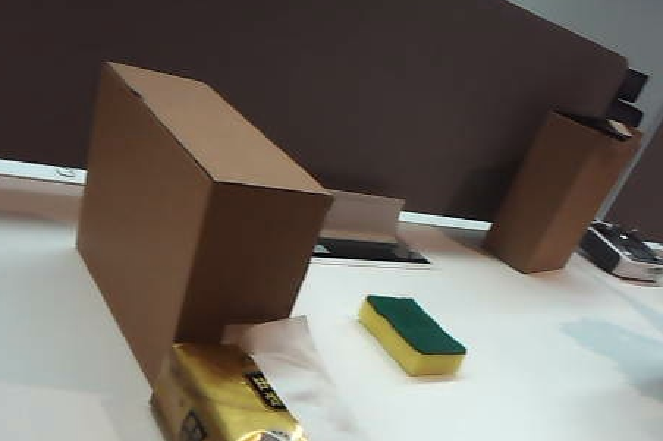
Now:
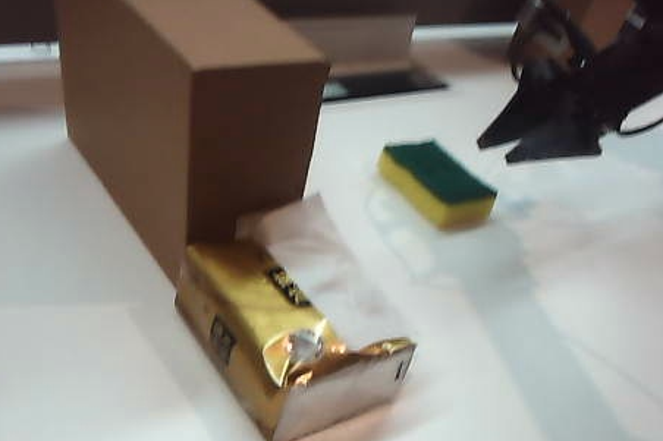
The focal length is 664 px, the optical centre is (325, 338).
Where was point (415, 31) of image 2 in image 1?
[402, 215]
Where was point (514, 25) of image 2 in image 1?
[489, 223]
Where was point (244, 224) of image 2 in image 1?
[231, 332]
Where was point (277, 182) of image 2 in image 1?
[268, 298]
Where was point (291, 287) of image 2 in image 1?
[268, 391]
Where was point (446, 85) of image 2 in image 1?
[426, 261]
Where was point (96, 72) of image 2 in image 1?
[117, 188]
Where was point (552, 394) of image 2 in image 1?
out of view
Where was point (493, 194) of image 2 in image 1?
[463, 350]
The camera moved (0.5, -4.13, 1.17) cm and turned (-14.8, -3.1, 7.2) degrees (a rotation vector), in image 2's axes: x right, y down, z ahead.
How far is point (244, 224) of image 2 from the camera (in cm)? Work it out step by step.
Same point in image 1: (231, 332)
Lens distortion: small
Without the rotation = (231, 332) rotated by (14.8, 3.1, -7.2) degrees = (254, 167)
Shift in y = 167 - 224 = -57 px
Pixels from centre = 167 - 338 = -171 px
Depth = (focal length * move down - pixels from centre * move ahead) / shift = (664 * (-4.13) - (-171) * 1.17) / (-57) = (-2742.32 - (-200.07)) / (-57) = -2542.25 / (-57) = 44.6 cm
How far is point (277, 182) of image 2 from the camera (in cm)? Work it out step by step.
Same point in image 1: (268, 298)
Lens distortion: small
Without the rotation = (268, 298) rotated by (14.8, 3.1, -7.2) degrees = (286, 126)
Shift in y = 126 - 182 = -56 px
Pixels from centre = 126 - 338 = -212 px
Depth = (focal length * move down - pixels from centre * move ahead) / shift = (664 * (-4.13) - (-212) * 1.17) / (-56) = (-2742.32 - (-248.04)) / (-56) = -2494.28 / (-56) = 44.5 cm
